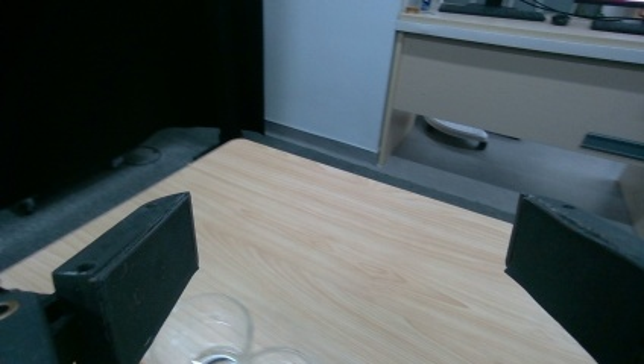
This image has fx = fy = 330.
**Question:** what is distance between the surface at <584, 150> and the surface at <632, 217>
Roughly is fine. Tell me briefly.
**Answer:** Looks like 486 millimetres.

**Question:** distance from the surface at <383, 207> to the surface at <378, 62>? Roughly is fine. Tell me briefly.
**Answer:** That's roughly 1148 millimetres.

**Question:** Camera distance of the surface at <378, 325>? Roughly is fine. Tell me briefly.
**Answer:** Roughly 348 millimetres.

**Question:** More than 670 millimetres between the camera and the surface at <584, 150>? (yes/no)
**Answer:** Yes

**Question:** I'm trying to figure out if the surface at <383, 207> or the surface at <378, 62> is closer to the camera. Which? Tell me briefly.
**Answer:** The surface at <383, 207> is the nearer one.

